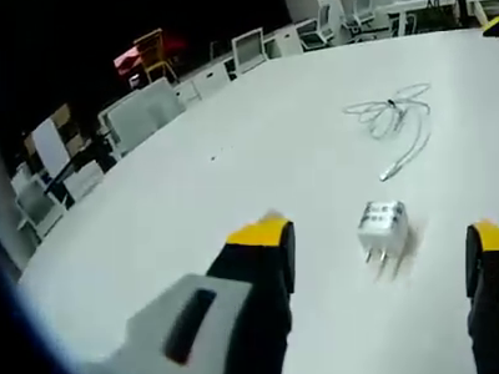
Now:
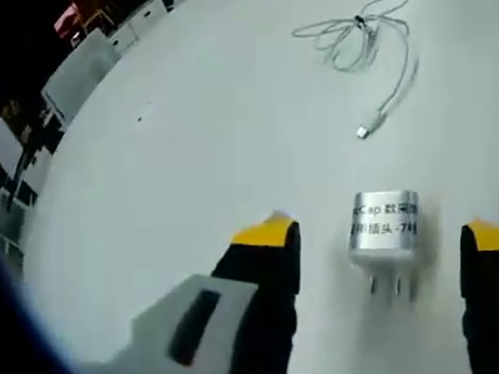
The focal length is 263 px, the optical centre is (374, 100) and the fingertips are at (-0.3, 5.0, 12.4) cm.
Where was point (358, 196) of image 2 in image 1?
[369, 203]
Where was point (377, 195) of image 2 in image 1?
[380, 202]
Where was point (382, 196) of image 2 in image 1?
[383, 203]
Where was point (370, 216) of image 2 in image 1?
[373, 212]
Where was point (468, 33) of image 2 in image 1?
[472, 110]
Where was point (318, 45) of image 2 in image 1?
[360, 120]
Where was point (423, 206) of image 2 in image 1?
[410, 219]
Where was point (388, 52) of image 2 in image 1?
[412, 126]
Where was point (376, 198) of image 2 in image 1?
[378, 204]
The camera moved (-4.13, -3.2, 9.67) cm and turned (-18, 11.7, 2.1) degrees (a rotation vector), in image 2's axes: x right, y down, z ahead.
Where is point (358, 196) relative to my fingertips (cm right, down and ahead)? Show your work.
In image 1: (369, 203)
Lens distortion: small
Corrected for the turn = (369, 203) rotated by (18, -11.7, -2.1) degrees = (318, 118)
Parallax in y = 118 - 196 = -78 px
Pixels from centre = 118 - 100 = 18 px
Depth = (focal length · move down - pixels from centre · move ahead) / parallax = (263 · (-3.2) - 18 · 9.67) / (-78) = (-841.6 - 174.06) / (-78) = -1015.66 / (-78) = 13.0 cm
Right of the camera ≈ -0.8 cm
Down from the camera ≈ 5.0 cm
From the fingertips = (right, down, depth) - fingertips = (-0.8, 5.0, 13.0) - (-0.3, 5.0, 12.4) = (-0.5, 0.0, 0.6) cm
If I closed now, would that point be between the fingertips? maybe
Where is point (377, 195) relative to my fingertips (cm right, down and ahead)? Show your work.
In image 1: (380, 202)
Lens distortion: small
Corrected for the turn = (380, 202) rotated by (18, -11.7, -2.1) degrees = (329, 116)
Parallax in y = 116 - 195 = -79 px
Pixels from centre = 116 - 100 = 16 px
Depth = (focal length · move down - pixels from centre · move ahead) / parallax = (263 · (-3.2) - 16 · 9.67) / (-79) = (-841.6 - 154.72) / (-79) = -996.32 / (-79) = 12.6 cm
Right of the camera ≈ 0.1 cm
Down from the camera ≈ 4.8 cm
From the fingertips = (right, down, depth) - fingertips = (0.1, 4.8, 12.6) - (-0.3, 5.0, 12.4) = (0.4, -0.2, 0.2) cm
If I closed now, would that point be between the fingertips? yes
